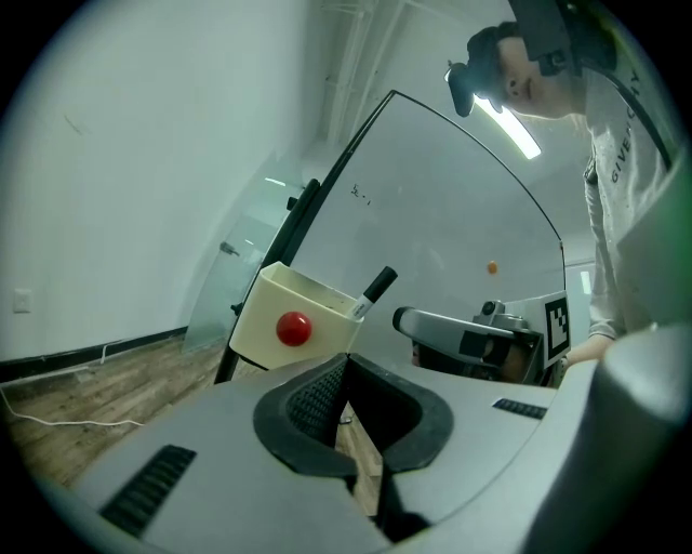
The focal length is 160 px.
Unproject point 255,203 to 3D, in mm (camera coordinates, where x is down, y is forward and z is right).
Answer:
(-863, 1718, -1088)

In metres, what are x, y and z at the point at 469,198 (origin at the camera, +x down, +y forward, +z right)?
(-0.219, 0.372, 0.349)

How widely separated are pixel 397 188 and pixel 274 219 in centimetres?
234.0

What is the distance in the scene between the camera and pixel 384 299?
282 mm

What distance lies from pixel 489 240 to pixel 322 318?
1.620ft

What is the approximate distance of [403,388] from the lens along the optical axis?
0.063 metres

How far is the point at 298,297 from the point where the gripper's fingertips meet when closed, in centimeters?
7.9

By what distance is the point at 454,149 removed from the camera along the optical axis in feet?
1.304

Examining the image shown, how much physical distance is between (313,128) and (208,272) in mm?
2583

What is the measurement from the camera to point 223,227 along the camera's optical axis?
1375 millimetres

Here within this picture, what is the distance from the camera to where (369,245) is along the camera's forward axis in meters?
0.291

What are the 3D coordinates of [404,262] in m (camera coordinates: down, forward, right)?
(-0.026, 0.301, 0.112)

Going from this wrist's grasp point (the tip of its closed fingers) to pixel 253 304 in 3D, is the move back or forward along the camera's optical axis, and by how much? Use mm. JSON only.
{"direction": "forward", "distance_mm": 40}

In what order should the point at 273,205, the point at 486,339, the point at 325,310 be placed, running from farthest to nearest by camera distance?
the point at 273,205, the point at 325,310, the point at 486,339

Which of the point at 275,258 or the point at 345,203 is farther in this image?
the point at 345,203

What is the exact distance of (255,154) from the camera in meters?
1.348

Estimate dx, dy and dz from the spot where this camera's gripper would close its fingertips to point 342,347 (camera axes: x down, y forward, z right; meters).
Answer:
(0.021, 0.050, -0.012)

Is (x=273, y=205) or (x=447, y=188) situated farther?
(x=273, y=205)

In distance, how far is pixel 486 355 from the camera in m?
0.103

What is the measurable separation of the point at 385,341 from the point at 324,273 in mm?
159

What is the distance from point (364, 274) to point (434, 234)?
0.185 meters

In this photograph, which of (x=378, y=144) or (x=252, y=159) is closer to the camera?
(x=378, y=144)

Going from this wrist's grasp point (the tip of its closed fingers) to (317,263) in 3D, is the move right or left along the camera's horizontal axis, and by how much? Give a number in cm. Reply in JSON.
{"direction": "left", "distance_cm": 5.7}

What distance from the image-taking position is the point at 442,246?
0.325 meters

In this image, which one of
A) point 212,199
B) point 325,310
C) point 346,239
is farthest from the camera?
point 212,199

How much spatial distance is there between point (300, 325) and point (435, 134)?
25.48 inches

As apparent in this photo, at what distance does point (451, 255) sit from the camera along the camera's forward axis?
0.327 m
